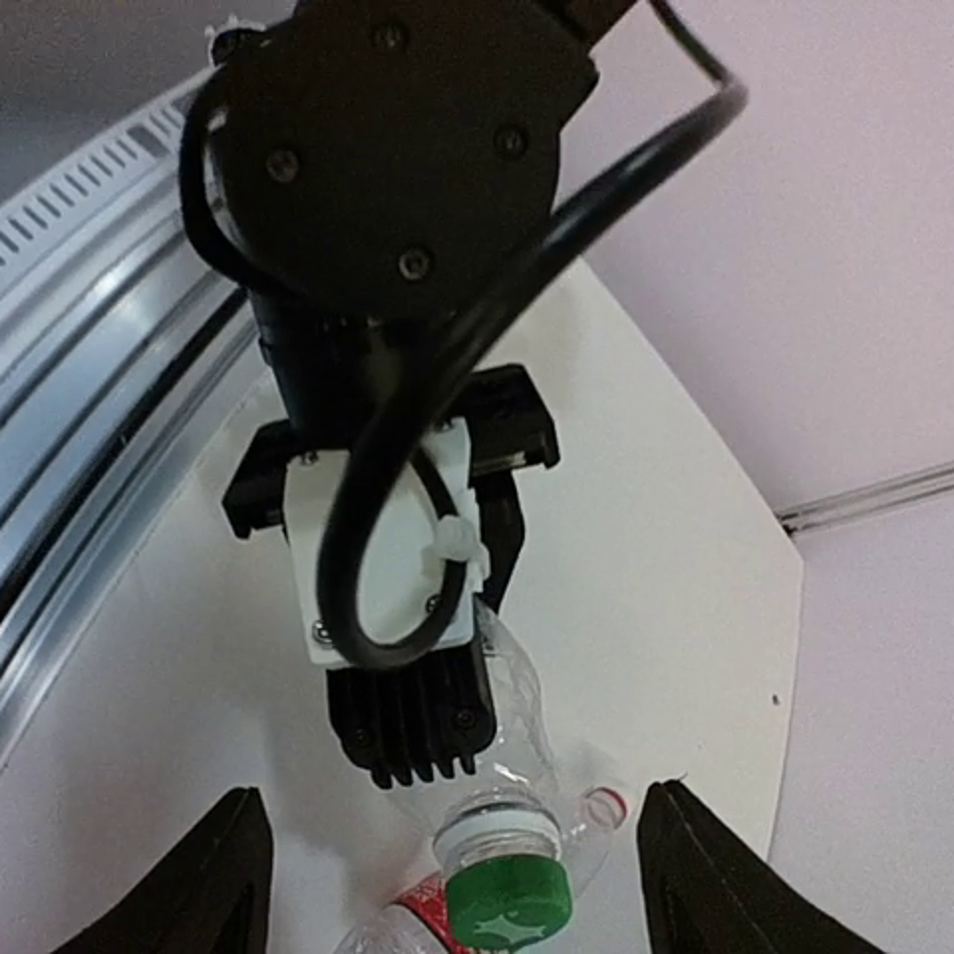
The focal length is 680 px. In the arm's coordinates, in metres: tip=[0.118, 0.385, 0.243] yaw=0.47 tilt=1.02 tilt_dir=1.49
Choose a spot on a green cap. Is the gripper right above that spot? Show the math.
Green cap: at (507, 903)
Going straight down, the gripper lands at: (110, 748)
Offset right in the image ≈ 0.040 m
Offset up in the image ≈ -0.025 m
Image right, in the arm's axes = (cos(yaw), sin(yaw)) = (cos(0.47), sin(0.47)) = (0.892, 0.453)
Image up, in the arm's axes = (-sin(yaw), cos(yaw)) = (-0.453, 0.892)
Move = offset right · image right + offset up · image up = 0.040 · (0.892, 0.453) + (-0.025) · (-0.453, 0.892) = (0.047, -0.004) m
Goal = tip + move = (0.118, 0.385) + (0.047, -0.004) = (0.165, 0.381) m
Distance to move = √(0.047² + (-0.004)²) = 0.047 m
Lined up (within 0.02 m)? 0.047 ≥ 0.02, so no
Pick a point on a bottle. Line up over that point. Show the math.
Bottle: at (414, 925)
Going straight down, the gripper lands at: (110, 748)
Offset right in the image ≈ 0.140 m
Offset up in the image ≈ -0.087 m
Image right, in the arm's axes = (cos(yaw), sin(yaw)) = (cos(0.47), sin(0.47)) = (0.892, 0.453)
Image up, in the arm's axes = (-sin(yaw), cos(yaw)) = (-0.453, 0.892)
Move = offset right · image right + offset up · image up = 0.140 · (0.892, 0.453) + (-0.087) · (-0.453, 0.892) = (0.164, -0.014) m
Goal = tip + move = (0.118, 0.385) + (0.164, -0.014) = (0.282, 0.371) m
Distance to move = √(0.164² + (-0.014)²) = 0.165 m
Lined up to begin with (within 0.02 m)? 0.165 ≥ 0.02, so no
